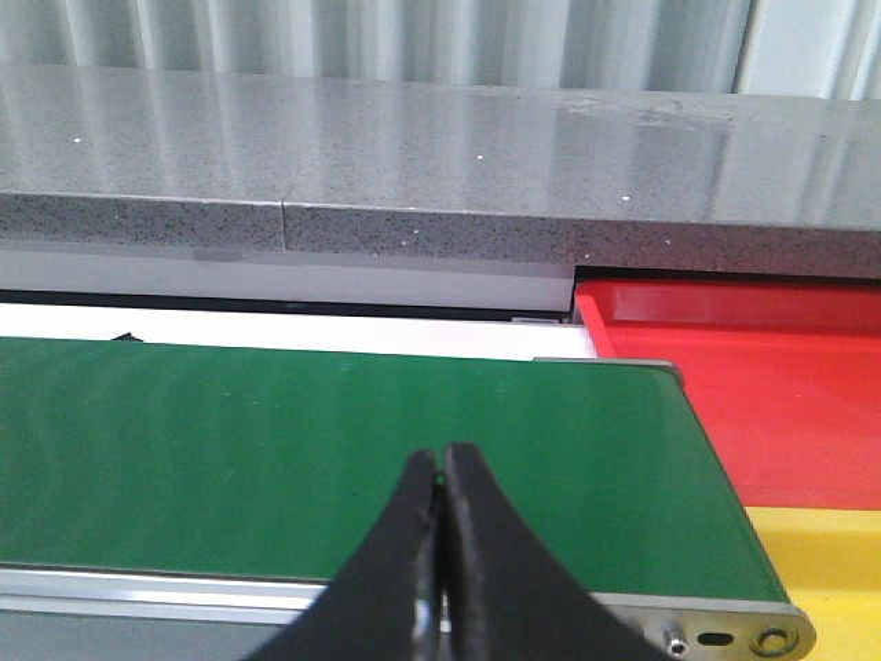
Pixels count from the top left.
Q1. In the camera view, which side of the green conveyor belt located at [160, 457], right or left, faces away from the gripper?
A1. Left

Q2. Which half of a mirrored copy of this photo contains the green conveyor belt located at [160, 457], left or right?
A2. Right

